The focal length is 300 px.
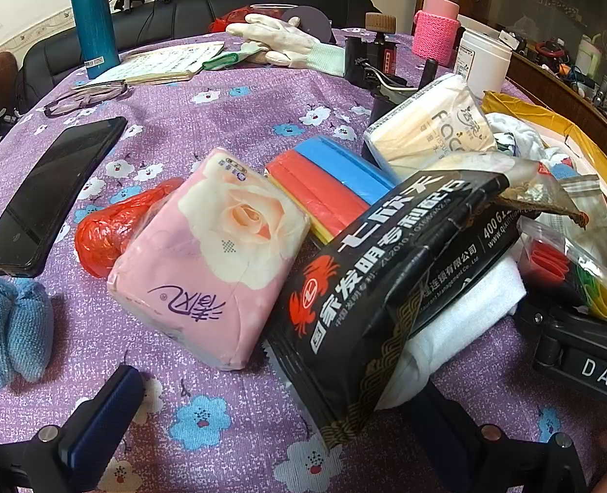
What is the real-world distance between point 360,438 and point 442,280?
6.5 cm

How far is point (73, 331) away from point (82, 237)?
46mm

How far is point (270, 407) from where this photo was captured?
3.90 inches

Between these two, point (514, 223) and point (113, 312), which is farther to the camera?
point (113, 312)

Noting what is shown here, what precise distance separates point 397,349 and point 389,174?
99mm

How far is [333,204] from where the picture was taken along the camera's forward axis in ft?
0.47

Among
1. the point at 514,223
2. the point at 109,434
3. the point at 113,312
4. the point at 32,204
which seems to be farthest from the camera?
the point at 32,204

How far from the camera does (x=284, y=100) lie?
25.5cm

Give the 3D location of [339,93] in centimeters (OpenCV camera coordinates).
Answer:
(3.8, -14.9, 26.5)

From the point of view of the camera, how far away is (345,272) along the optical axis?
3.46 inches

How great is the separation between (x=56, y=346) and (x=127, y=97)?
11.49 inches

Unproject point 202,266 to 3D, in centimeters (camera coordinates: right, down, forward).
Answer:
(-3.3, 0.6, 9.6)

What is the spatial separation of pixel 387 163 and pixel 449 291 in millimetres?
72

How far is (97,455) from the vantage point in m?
0.05

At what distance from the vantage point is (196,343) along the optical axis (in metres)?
0.09

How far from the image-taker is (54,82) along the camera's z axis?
2.898ft

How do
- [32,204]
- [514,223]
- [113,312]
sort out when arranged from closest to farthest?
[514,223], [113,312], [32,204]

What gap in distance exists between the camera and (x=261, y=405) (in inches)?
3.91

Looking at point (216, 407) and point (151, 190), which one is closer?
point (216, 407)

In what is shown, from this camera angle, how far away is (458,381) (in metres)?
0.11

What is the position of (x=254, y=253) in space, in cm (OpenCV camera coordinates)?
(-1.8, 0.2, 10.9)

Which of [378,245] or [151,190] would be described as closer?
[378,245]

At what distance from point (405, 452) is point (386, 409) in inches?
0.79
